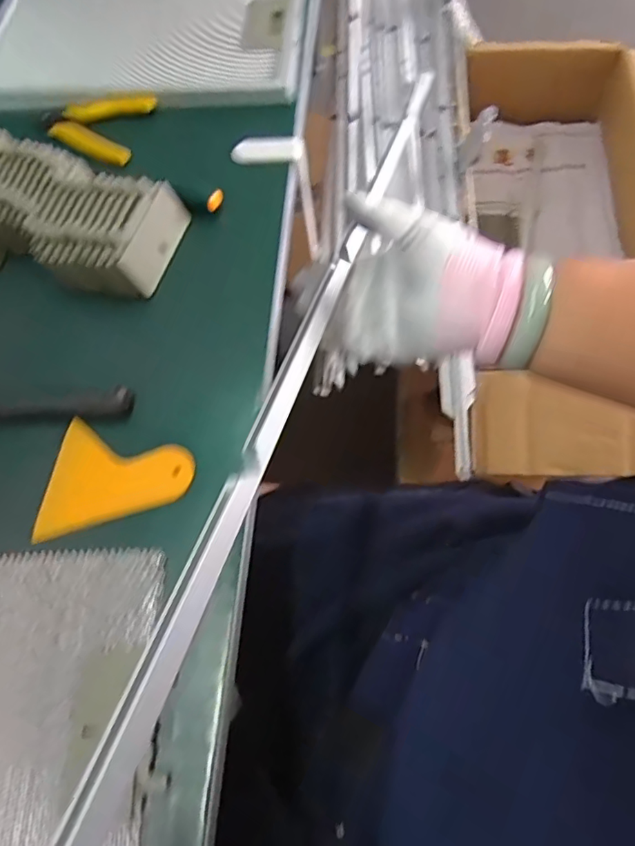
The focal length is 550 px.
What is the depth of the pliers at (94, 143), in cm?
53.1
